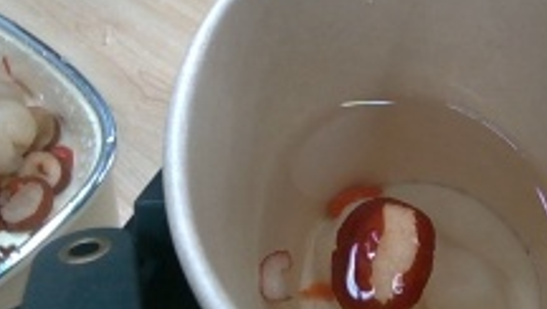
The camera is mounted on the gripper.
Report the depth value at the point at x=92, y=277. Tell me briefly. Its depth is about 6.8 cm.
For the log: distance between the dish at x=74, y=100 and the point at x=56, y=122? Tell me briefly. That's roughly 1.8 cm.
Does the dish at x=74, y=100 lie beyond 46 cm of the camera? nope
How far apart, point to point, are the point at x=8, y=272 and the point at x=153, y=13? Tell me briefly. Around 30.8 cm.
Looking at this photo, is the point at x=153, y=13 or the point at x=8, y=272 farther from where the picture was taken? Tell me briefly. The point at x=153, y=13.
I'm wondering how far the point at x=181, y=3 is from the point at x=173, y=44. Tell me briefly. roughly 4.9 cm
